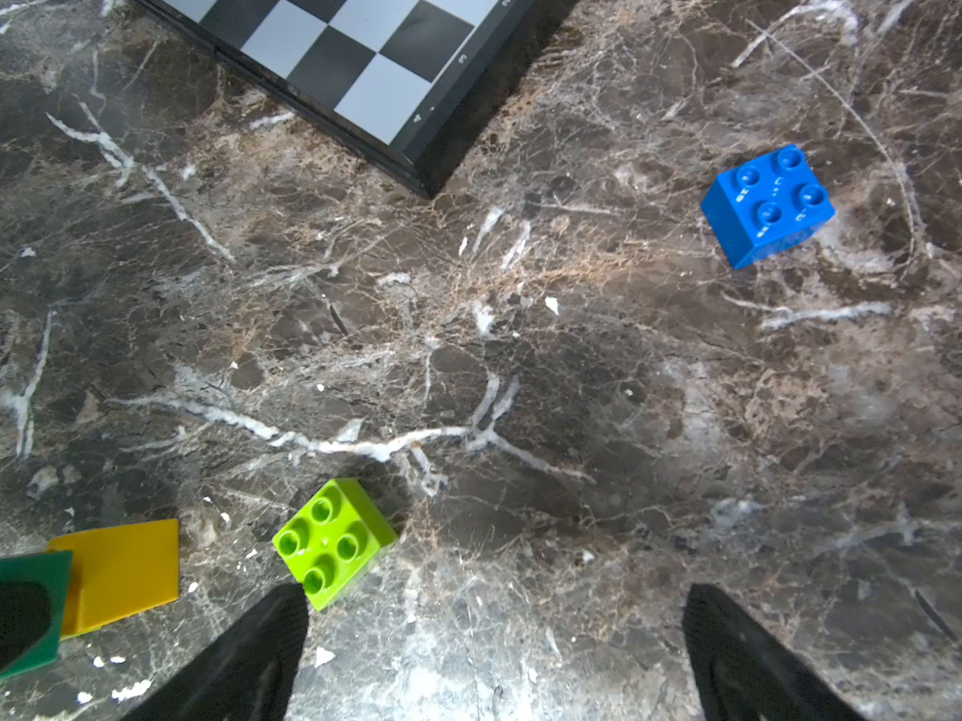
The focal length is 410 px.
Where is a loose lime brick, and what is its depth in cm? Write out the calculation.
Pixel: (332, 539)
Edge pixels: (302, 508), (362, 572)
Apparent size = sqrt((362 - 302)^2 + (572 - 508)^2) = 88 px
Real size: about 3.2 cm
Distance = focal length * real size / apparent size = 410 * 3.2 / 88 = 14.9 cm
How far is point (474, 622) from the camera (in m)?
0.158
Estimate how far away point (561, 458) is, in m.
0.166
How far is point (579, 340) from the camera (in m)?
0.174
